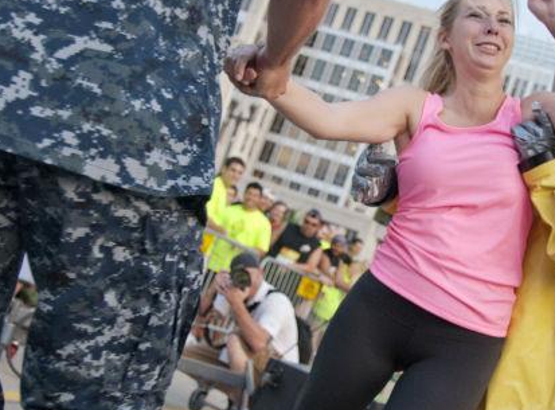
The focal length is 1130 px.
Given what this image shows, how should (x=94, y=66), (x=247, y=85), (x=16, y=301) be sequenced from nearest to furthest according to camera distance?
1. (x=94, y=66)
2. (x=247, y=85)
3. (x=16, y=301)

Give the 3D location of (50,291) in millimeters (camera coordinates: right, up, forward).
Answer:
(-419, -158, 2104)

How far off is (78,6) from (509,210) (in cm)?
177

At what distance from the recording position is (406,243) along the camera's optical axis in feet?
11.1

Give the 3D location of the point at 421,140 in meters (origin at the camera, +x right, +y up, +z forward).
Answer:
(0.45, 0.20, 3.56)

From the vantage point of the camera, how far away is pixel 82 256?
205cm

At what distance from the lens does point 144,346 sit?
2100 mm

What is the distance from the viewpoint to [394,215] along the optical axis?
11.9 feet

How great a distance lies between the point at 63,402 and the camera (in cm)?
210

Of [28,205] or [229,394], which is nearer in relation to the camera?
[28,205]

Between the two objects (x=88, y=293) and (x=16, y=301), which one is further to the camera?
(x=16, y=301)

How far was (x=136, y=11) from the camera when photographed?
6.66ft

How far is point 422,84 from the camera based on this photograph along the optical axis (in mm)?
3902

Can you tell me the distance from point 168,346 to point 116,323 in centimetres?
12

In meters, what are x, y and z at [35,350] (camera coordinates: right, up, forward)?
(-0.45, -0.27, 2.12)

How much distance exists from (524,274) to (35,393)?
5.97 ft

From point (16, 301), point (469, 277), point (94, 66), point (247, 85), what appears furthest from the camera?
point (16, 301)

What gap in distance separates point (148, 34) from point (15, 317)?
582 cm

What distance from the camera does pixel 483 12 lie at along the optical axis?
12.1 feet

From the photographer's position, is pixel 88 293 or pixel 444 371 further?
pixel 444 371

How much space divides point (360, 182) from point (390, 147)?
210 mm

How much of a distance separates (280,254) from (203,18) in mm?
11661
